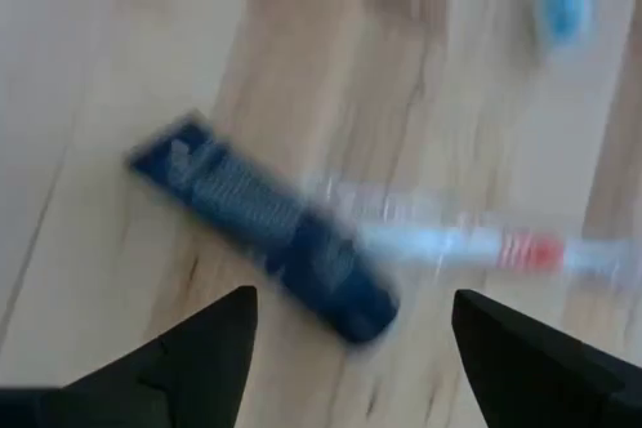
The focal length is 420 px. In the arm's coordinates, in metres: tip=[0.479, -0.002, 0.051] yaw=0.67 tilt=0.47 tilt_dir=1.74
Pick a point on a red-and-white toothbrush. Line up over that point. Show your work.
Red-and-white toothbrush: at (522, 249)
Spot straight below the gripper: (320, 292)
Error right in the image ≈ 0.091 m
Error up in the image ≈ 0.016 m
Image right, in the arm's axes = (cos(yaw), sin(yaw)) = (cos(0.67), sin(0.67)) = (0.784, 0.621)
Image up, in the arm's axes = (-sin(yaw), cos(yaw)) = (-0.621, 0.784)
Move = error right × image right + error up × image up = 0.091 × (0.784, 0.621) + 0.016 × (-0.621, 0.784) = (0.061, 0.069) m
Target = tip + move = (0.479, -0.002) + (0.061, 0.069) = (0.540, 0.067) m
Distance to move = √(0.061² + 0.069²) = 0.092 m
Lined up to begin with (within 0.02 m)? 0.092 ≥ 0.02, so no
